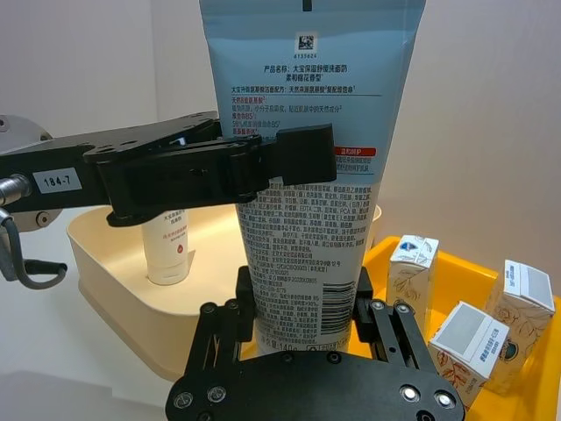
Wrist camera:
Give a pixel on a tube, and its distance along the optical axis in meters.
column 302, row 220, 0.143 metres
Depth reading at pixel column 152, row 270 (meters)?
0.406 metres.
